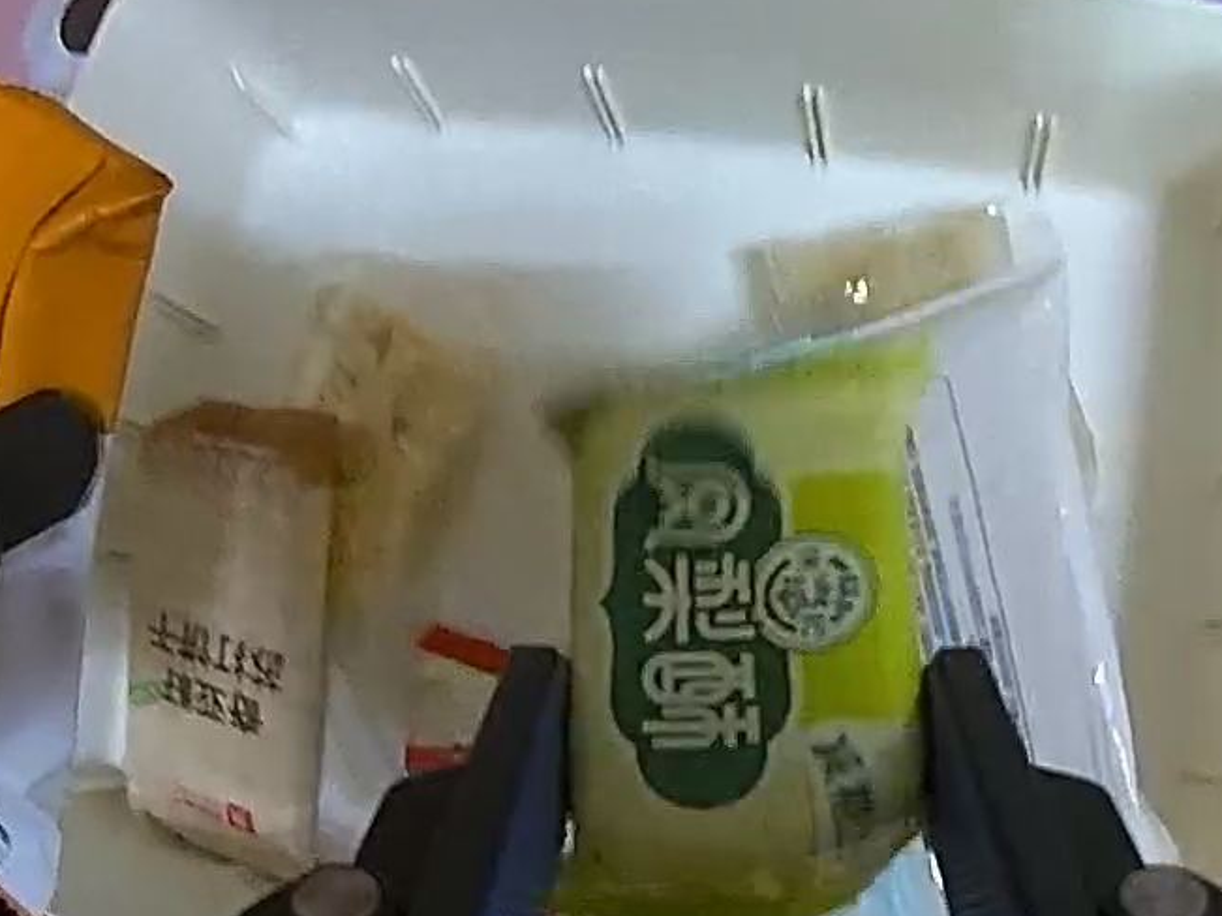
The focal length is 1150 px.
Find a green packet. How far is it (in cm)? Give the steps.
Pixel: (744, 549)
Opposite edges: (572, 632), (918, 641)
Size in the image = sqrt((918 - 572)^2 + (641 - 632)^2) = 346 px
Physical size ≈ 3.5 cm
Depth = focal length * physical size / size in the image = 1150 * 3.5 / 346 = 11.6 cm
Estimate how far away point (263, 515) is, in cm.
26.8
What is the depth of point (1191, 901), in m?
0.074
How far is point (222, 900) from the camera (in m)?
0.245
